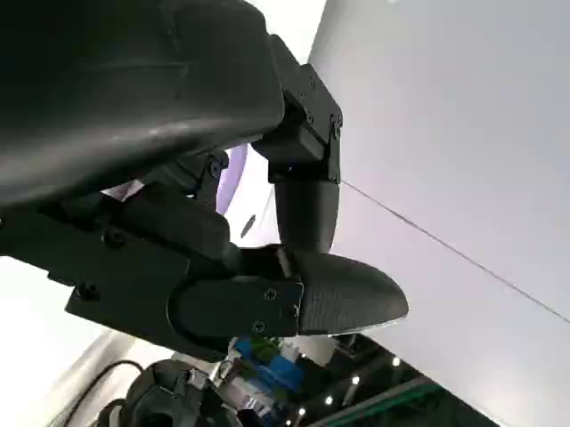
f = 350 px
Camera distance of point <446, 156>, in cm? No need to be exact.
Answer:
Roughly 53 cm.
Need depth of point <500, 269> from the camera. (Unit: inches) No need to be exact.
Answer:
It's about 23 in away.
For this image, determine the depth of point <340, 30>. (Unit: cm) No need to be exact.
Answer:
It's 51 cm away.
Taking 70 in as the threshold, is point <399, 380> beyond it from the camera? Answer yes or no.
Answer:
yes
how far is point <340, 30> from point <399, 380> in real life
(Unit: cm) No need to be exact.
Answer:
Approximately 387 cm.
